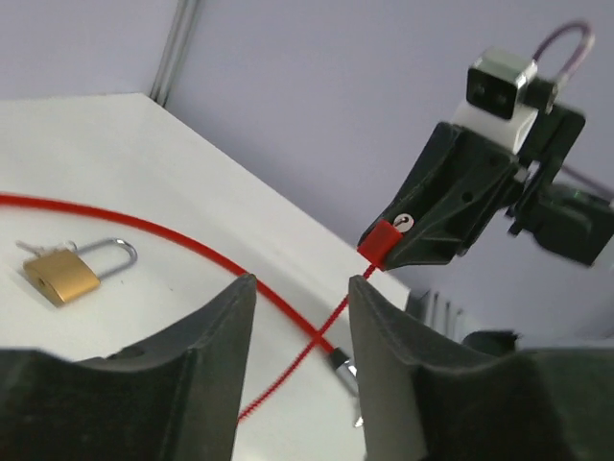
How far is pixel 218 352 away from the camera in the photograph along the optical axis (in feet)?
0.290

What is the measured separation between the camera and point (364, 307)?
11.0cm

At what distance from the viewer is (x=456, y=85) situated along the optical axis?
63.8 cm

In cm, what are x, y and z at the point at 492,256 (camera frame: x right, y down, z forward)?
(35.3, 4.1, 71.5)

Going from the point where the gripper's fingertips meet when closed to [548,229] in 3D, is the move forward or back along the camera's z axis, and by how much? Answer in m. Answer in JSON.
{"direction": "forward", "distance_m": 0.191}

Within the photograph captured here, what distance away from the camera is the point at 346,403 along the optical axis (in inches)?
18.00

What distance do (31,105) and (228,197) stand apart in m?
0.333

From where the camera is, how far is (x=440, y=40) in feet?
2.040

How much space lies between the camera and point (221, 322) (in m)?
0.095

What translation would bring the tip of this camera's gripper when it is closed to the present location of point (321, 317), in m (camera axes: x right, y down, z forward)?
(0.022, 0.102, 0.405)

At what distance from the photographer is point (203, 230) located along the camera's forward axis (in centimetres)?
56.7

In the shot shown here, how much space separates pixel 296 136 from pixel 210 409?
0.730 metres

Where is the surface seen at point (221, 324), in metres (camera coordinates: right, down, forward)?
(-0.022, 0.022, 0.093)

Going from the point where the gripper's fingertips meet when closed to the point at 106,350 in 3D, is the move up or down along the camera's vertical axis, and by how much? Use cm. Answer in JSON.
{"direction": "down", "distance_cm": 9.2}

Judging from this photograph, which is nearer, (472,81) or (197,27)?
(472,81)

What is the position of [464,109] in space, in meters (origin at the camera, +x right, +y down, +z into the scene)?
(0.127, -0.103, 0.302)

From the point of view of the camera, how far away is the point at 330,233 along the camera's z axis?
0.756 meters

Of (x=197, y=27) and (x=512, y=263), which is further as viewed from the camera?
(x=197, y=27)

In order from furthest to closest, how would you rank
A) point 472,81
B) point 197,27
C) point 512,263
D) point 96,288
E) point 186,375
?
point 197,27 > point 512,263 > point 96,288 > point 472,81 > point 186,375

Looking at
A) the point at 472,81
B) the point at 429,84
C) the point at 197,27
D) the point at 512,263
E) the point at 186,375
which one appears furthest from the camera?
the point at 197,27

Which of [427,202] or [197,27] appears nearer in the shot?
[427,202]

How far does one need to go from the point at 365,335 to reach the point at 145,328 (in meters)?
0.353

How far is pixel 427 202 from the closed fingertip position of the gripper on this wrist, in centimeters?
19.0

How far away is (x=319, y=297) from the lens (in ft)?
1.926

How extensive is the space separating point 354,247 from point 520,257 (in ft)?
1.054

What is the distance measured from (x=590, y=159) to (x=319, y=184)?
0.477 m

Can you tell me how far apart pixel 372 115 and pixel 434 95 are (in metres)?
0.114
